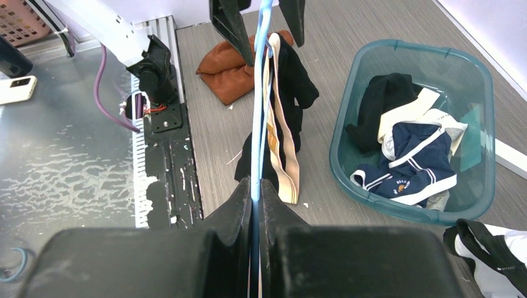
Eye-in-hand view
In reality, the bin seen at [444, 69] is 25.4 centimeters wide.
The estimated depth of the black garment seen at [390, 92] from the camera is 51.8 centimeters.
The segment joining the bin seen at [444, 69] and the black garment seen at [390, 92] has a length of 14.4 centimeters.
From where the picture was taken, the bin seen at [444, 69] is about 55.2 centimeters away.
